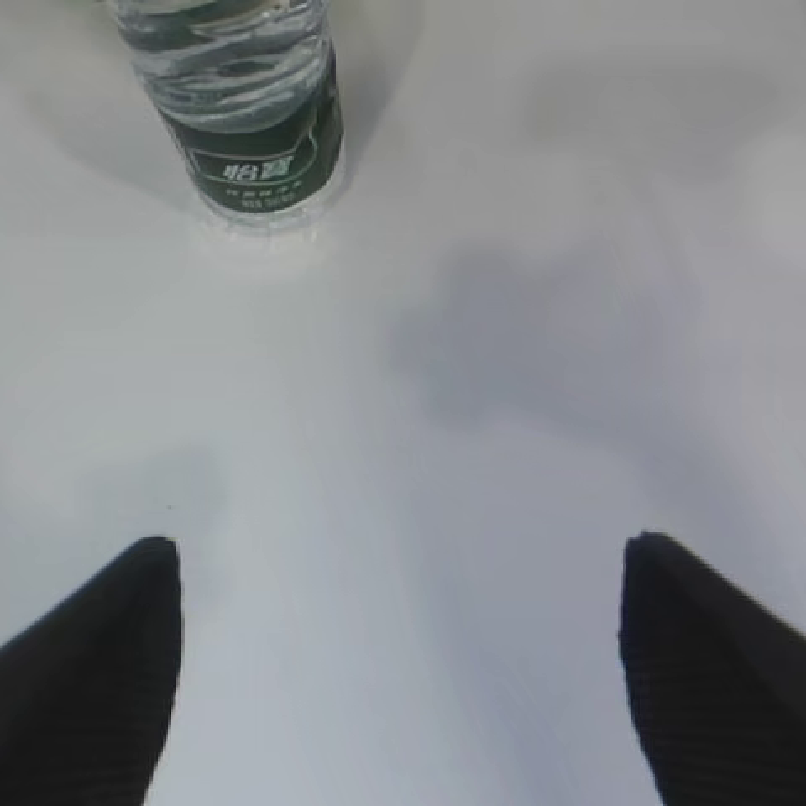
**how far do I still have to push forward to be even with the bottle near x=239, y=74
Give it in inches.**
Approximately 5.7 inches.

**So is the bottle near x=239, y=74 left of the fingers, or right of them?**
Left, I think.

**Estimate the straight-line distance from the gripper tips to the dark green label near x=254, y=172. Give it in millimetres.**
That's about 189 millimetres.

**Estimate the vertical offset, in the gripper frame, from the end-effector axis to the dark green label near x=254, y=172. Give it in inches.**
Go 1.5 inches up.

